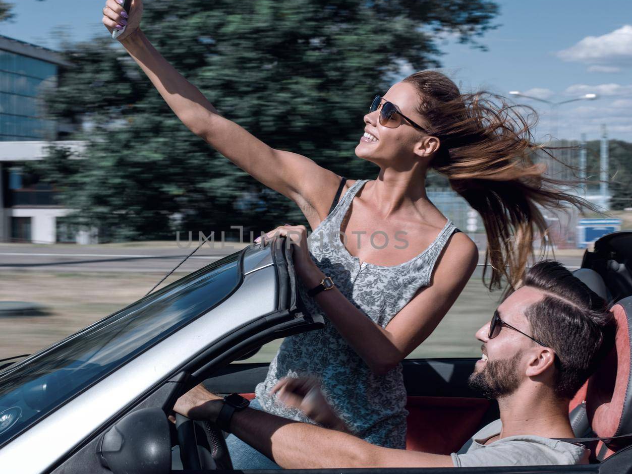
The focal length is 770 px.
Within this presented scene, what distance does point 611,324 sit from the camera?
2048mm

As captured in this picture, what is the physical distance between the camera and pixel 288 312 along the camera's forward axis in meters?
1.65

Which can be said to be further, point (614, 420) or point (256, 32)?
point (256, 32)

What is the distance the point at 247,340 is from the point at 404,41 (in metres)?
7.95

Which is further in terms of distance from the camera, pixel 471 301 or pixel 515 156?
pixel 471 301

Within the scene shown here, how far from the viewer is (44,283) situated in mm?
8853

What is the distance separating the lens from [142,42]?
2544mm

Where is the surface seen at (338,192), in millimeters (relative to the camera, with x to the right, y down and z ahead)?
(75, -146, 2567)

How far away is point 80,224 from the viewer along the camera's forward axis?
949 cm

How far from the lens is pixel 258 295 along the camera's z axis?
1688 mm

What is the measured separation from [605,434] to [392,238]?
825 millimetres

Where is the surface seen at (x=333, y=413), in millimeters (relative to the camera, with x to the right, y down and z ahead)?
(46, 466, 2043)

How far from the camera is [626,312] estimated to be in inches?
80.0

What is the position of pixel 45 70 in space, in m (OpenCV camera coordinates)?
(-7.05, -4.34, 19.88)

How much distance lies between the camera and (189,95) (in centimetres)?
266

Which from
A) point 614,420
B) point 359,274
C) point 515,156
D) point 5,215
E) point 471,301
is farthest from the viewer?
point 5,215

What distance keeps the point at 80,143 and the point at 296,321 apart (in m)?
8.60

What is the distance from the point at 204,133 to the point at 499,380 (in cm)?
130

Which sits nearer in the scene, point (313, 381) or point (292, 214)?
point (313, 381)

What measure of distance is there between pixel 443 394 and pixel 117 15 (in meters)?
1.87

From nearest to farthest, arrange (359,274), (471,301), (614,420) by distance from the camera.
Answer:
(614,420), (359,274), (471,301)

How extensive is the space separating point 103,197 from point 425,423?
7.09m

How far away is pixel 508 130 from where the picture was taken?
111 inches
